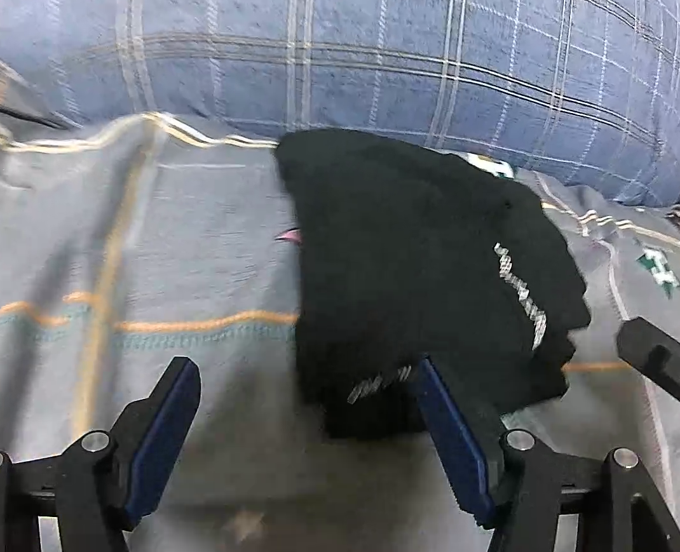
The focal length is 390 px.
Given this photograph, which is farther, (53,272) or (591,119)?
(591,119)

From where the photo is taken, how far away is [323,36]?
315 mm

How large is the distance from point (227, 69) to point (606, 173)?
0.542 meters

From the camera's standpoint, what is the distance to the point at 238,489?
0.152 metres

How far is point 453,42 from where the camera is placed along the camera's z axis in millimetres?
340

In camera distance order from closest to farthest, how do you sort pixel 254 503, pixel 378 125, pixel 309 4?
pixel 254 503, pixel 309 4, pixel 378 125

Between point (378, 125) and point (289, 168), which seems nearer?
point (289, 168)

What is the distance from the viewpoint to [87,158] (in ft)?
0.850

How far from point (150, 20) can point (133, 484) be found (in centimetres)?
36.4

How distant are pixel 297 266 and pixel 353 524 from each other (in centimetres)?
15.2

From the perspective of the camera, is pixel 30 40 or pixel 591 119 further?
pixel 591 119

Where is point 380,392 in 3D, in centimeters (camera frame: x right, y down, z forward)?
(1.7, 4.7, 15.4)

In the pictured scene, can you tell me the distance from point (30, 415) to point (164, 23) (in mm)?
327

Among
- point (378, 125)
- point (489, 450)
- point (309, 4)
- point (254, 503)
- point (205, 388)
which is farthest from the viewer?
point (378, 125)

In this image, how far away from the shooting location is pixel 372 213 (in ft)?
0.676

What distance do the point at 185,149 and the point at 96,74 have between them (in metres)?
0.129

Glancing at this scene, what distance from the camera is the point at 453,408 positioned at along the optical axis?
0.088 m

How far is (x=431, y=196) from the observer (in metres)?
0.230

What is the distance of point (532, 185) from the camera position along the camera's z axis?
0.430 metres

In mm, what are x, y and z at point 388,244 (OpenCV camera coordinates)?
(24, -15, 195)

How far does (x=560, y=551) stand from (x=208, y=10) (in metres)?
0.483

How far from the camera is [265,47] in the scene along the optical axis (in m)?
0.310

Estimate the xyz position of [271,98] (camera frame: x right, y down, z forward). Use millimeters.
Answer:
(-64, -170, 345)
